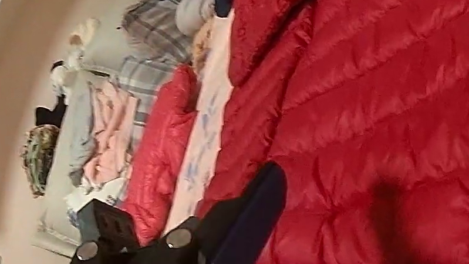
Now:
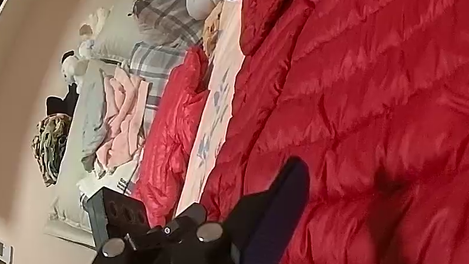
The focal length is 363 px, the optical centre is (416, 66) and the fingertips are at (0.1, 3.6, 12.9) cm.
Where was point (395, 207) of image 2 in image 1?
out of view
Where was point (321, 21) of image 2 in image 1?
[313, 67]
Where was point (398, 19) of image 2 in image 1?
[401, 81]
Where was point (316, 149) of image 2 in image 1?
[312, 219]
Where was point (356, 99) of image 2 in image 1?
[354, 170]
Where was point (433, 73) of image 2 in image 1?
[445, 162]
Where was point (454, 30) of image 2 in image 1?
out of view
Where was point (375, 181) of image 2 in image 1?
out of view
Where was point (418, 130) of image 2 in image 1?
[430, 228]
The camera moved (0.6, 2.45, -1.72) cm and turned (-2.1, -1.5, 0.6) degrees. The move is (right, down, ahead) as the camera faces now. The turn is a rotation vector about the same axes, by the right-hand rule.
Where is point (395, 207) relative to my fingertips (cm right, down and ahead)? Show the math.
Match in image 1: out of view, so can't triangulate
Depth by eye: about 11.8 cm
Right of the camera: about -0.7 cm
Down from the camera: about 4.9 cm
From the fingertips = (right, down, depth) - fingertips = (-0.7, 4.9, 11.8) - (0.1, 3.6, 12.9) = (-0.8, 1.3, -1.1) cm
If I closed now, would that point be between the fingertips? yes
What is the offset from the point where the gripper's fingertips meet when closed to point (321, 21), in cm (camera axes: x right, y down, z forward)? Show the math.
Match in image 1: (313, 67)
Lens distortion: small
Corrected for the turn = (313, 67) rotated by (2.1, 1.5, -0.6) degrees = (323, 55)
Disparity in y = 55 - 21 = 34 px
Pixels from centre = 55 - 66 = -11 px
Depth = (focal length * move down - pixels from centre * move ahead) / disparity = (363 * 2.45 - (-11) * (-1.72)) / 34 = (889.35 - 18.92) / 34 = 870.43 / 34 = 25.6 cm
Right of the camera: about -6.9 cm
Down from the camera: about -3.3 cm
From the fingertips = (right, down, depth) - fingertips = (-6.9, -3.3, 25.6) - (0.1, 3.6, 12.9) = (-7.0, -6.9, 12.7) cm
If I closed now, would that point be between the fingertips? no
